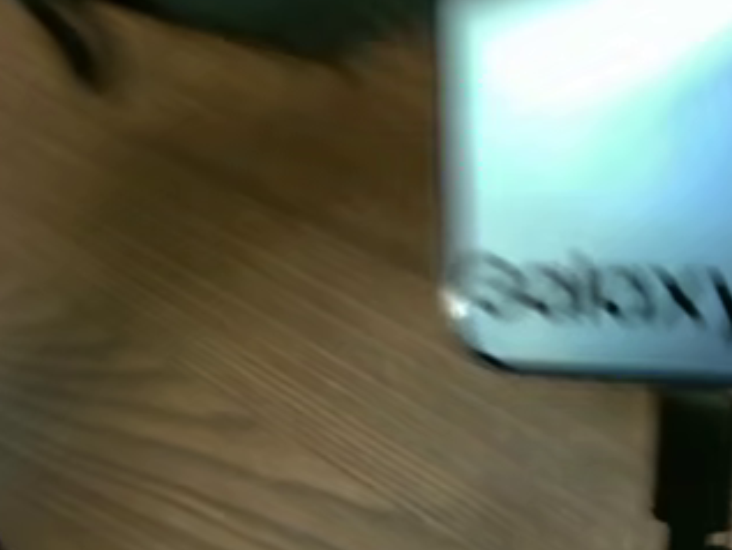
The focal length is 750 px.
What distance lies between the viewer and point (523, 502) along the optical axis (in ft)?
0.861

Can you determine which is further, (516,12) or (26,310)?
(26,310)

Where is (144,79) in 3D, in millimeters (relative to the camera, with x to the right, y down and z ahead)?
(-109, -95, 371)

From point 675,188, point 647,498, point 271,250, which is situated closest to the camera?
point 675,188

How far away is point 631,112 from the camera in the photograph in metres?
0.102

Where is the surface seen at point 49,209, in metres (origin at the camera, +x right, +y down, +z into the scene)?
(-0.157, -0.033, 0.374)

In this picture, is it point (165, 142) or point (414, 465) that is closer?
point (414, 465)

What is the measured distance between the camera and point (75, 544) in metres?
0.325

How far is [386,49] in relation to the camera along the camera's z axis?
326 mm

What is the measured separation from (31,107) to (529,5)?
1.165 feet

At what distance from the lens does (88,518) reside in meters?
0.325

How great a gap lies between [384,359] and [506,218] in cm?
18.7

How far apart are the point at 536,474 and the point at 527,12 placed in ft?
0.638

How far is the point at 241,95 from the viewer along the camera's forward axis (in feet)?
1.141

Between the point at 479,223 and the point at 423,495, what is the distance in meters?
0.186

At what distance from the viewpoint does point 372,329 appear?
0.978ft

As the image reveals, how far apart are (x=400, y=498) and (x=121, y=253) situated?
17.4 cm

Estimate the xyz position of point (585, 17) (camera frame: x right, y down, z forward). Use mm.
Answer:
(30, -35, 103)

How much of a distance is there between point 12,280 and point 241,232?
5.11 inches

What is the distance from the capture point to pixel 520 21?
0.106 m

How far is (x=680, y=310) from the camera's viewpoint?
0.102 metres

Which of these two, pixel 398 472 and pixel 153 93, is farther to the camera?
pixel 153 93

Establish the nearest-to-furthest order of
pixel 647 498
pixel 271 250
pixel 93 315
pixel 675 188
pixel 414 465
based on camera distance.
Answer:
1. pixel 675 188
2. pixel 647 498
3. pixel 414 465
4. pixel 271 250
5. pixel 93 315
